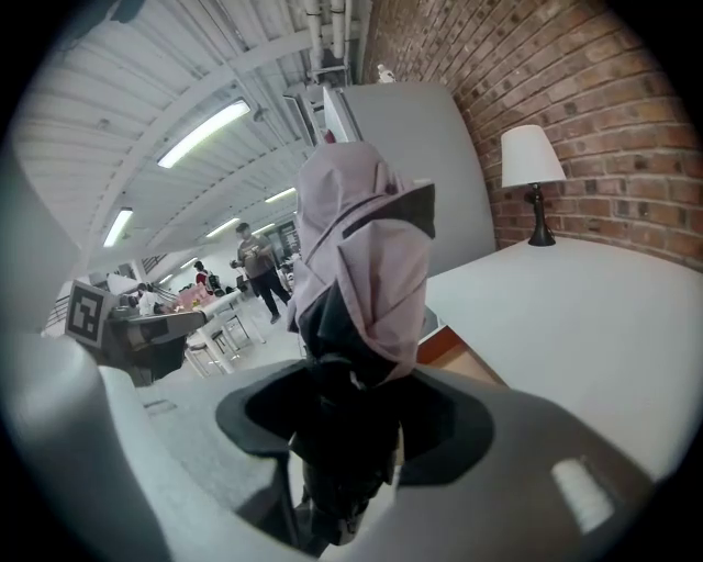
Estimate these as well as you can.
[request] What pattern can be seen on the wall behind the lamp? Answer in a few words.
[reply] Reddish-brown bricks with mortar lines
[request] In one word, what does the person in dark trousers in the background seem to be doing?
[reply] Standing
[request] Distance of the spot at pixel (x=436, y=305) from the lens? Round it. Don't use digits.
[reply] thirty-three centimetres
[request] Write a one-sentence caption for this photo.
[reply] A fisheye view from a gripper holding or covered by pinkish-grey fabric, beside a white surface with a lamp, with people in the room behind.
